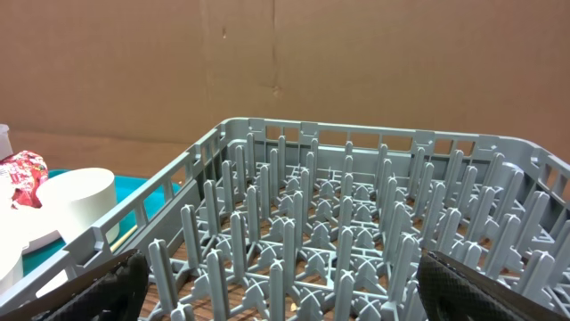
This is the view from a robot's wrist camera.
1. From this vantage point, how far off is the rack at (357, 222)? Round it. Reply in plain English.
15 inches from the camera.
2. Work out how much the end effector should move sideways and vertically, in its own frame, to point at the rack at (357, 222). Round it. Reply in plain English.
Move 4 inches right and 7 inches down.
